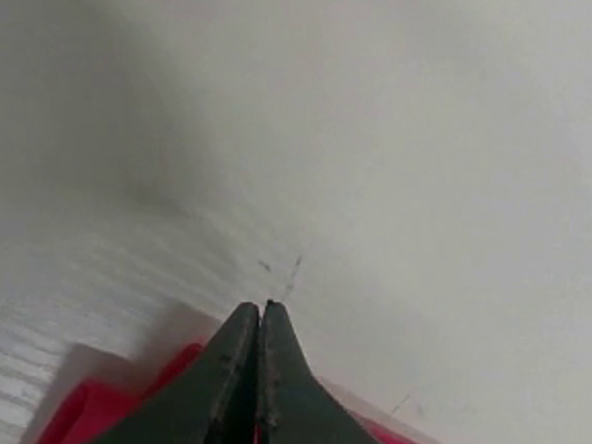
<question>Could you estimate how far the spot at pixel [93, 157] is from the camera?
a. 5.8 inches
b. 2.7 inches
c. 12.5 inches
d. 26.9 inches</question>
<answer>a</answer>
<question>The spot at pixel [87, 377] is how far from the spot at pixel [46, 403]?</question>
<answer>0.4 inches.</answer>
<question>How far back from the lens is the spot at pixel [70, 325]?
a. 13.6 inches
b. 6.2 inches
c. 9.2 inches
d. 20.2 inches</question>
<answer>b</answer>
<question>Estimate how far the spot at pixel [70, 325] lies from the spot at pixel [93, 157] in the physical scene.
a. 0.3 inches
b. 1.4 inches
c. 2.7 inches
d. 0.7 inches</question>
<answer>b</answer>
